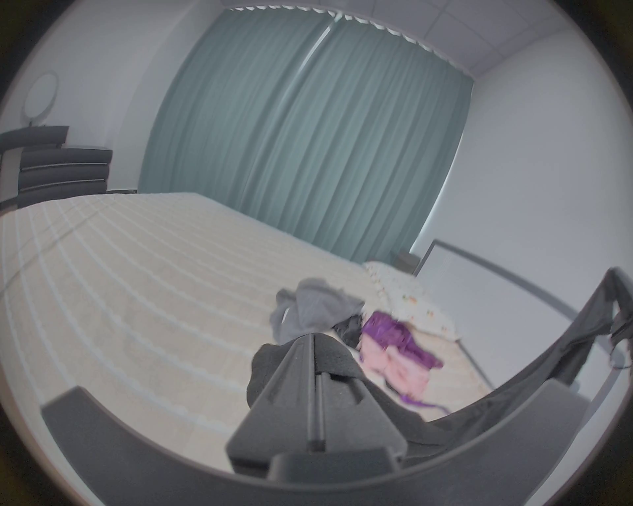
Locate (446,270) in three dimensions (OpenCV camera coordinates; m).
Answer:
(0.873, 0.120, 0.967)

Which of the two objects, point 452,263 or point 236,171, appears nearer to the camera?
point 452,263

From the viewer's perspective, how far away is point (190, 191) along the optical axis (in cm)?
152.9

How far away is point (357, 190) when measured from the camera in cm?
143.5

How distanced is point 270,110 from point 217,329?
1757 millimetres

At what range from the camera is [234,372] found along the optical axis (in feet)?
0.825

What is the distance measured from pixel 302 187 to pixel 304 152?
317mm

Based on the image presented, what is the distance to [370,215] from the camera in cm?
150.7

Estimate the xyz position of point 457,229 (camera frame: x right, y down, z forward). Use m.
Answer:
(1.037, -0.172, 1.020)

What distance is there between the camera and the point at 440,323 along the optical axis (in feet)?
2.258

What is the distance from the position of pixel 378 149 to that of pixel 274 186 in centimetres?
99.1

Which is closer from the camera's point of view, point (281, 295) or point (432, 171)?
point (281, 295)

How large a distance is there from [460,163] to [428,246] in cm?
85.2

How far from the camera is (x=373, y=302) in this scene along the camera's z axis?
0.772 meters

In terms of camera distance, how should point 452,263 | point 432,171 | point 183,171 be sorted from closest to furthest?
1. point 452,263
2. point 432,171
3. point 183,171

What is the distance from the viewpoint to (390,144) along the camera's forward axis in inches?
50.95

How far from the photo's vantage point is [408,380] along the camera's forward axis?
330mm

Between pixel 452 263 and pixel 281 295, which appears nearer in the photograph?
pixel 281 295

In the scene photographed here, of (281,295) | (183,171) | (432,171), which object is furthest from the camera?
(183,171)

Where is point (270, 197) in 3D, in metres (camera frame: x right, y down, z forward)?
(-0.413, -0.508, 1.507)

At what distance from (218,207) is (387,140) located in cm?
151.5

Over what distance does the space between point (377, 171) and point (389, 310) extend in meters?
1.203

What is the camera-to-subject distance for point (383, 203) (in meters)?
1.480
